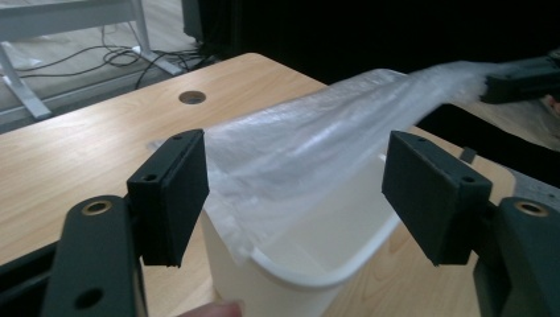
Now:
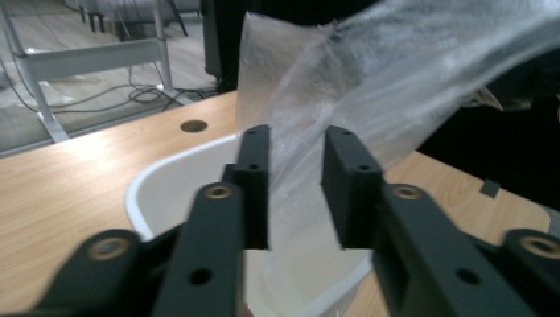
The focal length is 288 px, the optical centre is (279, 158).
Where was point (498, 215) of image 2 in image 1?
hidden
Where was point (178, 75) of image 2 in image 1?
[155, 36]
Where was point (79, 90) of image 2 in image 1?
[47, 51]
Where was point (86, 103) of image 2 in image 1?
[56, 66]
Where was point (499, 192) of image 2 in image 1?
[476, 157]
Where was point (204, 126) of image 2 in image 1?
[202, 96]
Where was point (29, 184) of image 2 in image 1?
[39, 159]
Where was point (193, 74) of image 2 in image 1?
[170, 35]
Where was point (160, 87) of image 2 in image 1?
[137, 49]
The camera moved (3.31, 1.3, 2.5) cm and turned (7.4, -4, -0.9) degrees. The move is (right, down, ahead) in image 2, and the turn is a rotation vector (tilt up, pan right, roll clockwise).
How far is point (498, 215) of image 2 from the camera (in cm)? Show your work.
Match in image 1: hidden, so can't triangulate
Estimated depth: about 38.6 cm
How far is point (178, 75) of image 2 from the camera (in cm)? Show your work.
Match in image 1: (155, 36)
Lens distortion: small
With the camera's turn undone = (155, 36) rotated by (-7.4, 4, 0.9) degrees = (185, 79)
Parallax in x = 185 - 178 = 7 px, too small to triangulate
Estimated depth: about 229.2 cm
